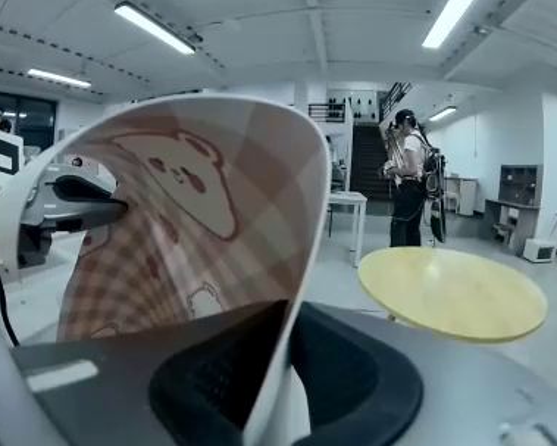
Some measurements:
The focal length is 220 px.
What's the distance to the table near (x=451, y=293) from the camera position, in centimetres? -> 49 cm
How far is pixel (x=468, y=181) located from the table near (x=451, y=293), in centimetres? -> 449 cm
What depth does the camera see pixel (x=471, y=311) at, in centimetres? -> 41 cm
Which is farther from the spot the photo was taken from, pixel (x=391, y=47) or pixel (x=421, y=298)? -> pixel (x=391, y=47)
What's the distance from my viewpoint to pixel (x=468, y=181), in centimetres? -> 348 cm
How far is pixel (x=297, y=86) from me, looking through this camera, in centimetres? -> 323 cm
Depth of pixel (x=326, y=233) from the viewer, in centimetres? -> 337 cm
